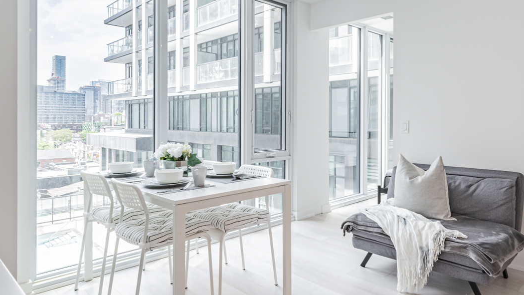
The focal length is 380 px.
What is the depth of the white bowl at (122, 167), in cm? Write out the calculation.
Edge pixels: (108, 167), (133, 167)
True size ≈ 15.9 cm
Size in pixels = 133 - 108 = 25 px
Depth = focal length * true size / size in pixels = 380 * 15.9 / 25 = 241.7 cm
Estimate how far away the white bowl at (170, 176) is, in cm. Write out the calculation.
Edge pixels: (154, 175), (183, 174)
True size ≈ 16.7 cm
Size in pixels = sqrt((183 - 154)^2 + (175 - 174)^2) = 29 px
Depth = focal length * true size / size in pixels = 380 * 16.7 / 29 = 218.8 cm
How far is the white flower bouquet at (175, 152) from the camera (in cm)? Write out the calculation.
Edge pixels: (154, 152), (191, 151)
True size ≈ 23.7 cm
Size in pixels = sqrt((191 - 154)^2 + (152 - 151)^2) = 37 px
Depth = focal length * true size / size in pixels = 380 * 23.7 / 37 = 243.4 cm
